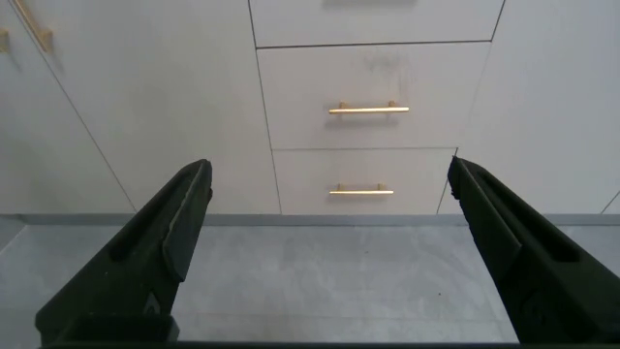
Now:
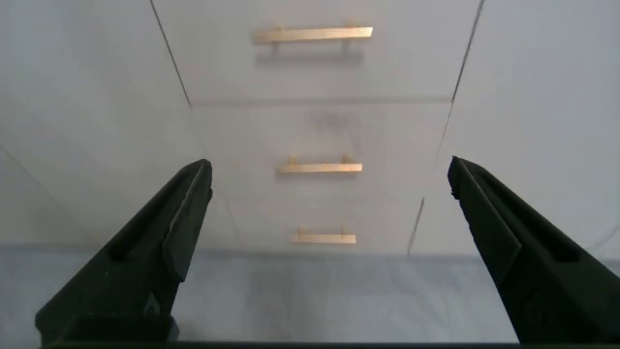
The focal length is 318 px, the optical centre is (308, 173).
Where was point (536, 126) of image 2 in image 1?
[563, 66]
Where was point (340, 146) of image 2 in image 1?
[387, 91]
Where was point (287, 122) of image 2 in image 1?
[342, 65]
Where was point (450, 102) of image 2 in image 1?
[489, 43]
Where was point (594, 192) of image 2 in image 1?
[613, 136]
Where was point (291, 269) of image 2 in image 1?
[325, 231]
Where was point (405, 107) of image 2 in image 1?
[449, 48]
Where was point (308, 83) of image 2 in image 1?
[366, 24]
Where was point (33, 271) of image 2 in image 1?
[69, 241]
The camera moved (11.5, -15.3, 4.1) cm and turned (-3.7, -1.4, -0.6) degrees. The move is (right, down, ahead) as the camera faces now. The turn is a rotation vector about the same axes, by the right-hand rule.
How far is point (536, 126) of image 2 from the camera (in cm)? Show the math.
Match in image 1: (563, 66)
Lens distortion: small
Without the rotation = (563, 66) rotated by (3.7, 1.4, 0.6) degrees = (584, 43)
Shift in y = 43 - 126 = -83 px
Pixels from centre = 43 - 173 = -130 px
Depth = (focal length * move down - pixels from centre * move ahead) / shift = (318 * (-15.3) - (-130) * 4.1) / (-83) = (-4865.4 - (-533)) / (-83) = -4332.4 / (-83) = 52.2 cm
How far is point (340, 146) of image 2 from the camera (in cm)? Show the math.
Match in image 1: (387, 91)
Lens distortion: small
Without the rotation = (387, 91) rotated by (3.7, 1.4, 0.6) degrees = (398, 69)
Shift in y = 69 - 146 = -77 px
Pixels from centre = 69 - 173 = -104 px
Depth = (focal length * move down - pixels from centre * move ahead) / shift = (318 * (-15.3) - (-104) * 4.1) / (-77) = (-4865.4 - (-426.4)) / (-77) = -4439 / (-77) = 57.6 cm
